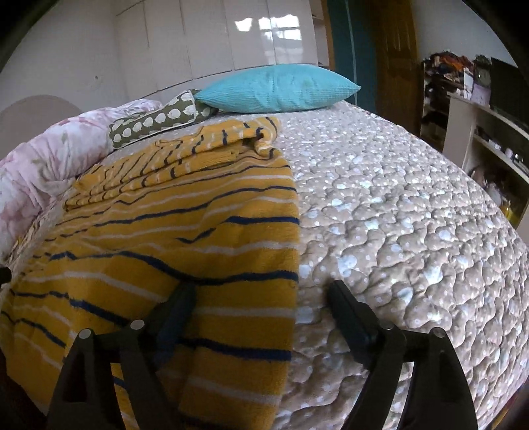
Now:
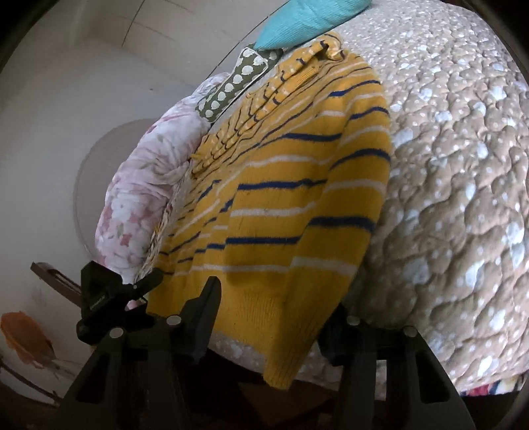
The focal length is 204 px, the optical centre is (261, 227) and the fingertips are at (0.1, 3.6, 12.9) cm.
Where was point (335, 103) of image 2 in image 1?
[233, 230]
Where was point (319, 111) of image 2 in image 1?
[210, 230]
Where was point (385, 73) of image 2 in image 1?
[308, 203]
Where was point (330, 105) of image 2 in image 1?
[227, 229]
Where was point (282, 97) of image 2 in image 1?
[182, 172]
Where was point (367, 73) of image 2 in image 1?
[289, 201]
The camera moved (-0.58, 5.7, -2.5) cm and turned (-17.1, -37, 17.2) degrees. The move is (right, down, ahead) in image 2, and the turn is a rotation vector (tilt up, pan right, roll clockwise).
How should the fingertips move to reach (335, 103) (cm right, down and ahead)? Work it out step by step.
Match in image 1: (233, 230)
Lens distortion: too large to triangulate
Estimated depth ≈ 13.5 cm
Right of the camera ≈ 6.0 cm
Down from the camera ≈ -10.0 cm
From the fingertips = (right, down, depth) - fingertips = (6.0, -10.0, 13.5) - (0.1, 3.6, 12.9) = (5.9, -13.6, 0.6) cm
Between the fingers? no
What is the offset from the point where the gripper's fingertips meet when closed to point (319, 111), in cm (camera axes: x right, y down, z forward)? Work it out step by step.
Match in image 1: (210, 230)
Lens distortion: too large to triangulate
Estimated depth ≈ 14.8 cm
Right of the camera ≈ 5.0 cm
Down from the camera ≈ -9.8 cm
From the fingertips = (right, down, depth) - fingertips = (5.0, -9.8, 14.8) - (0.1, 3.6, 12.9) = (4.9, -13.4, 1.9) cm
Between the fingers? no
